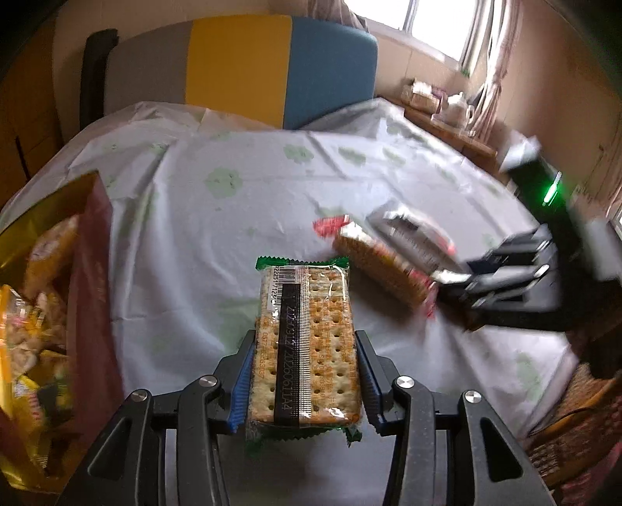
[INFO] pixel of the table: 203,234
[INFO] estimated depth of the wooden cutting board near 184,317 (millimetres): No wooden cutting board visible.
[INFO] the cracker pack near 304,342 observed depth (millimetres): 109
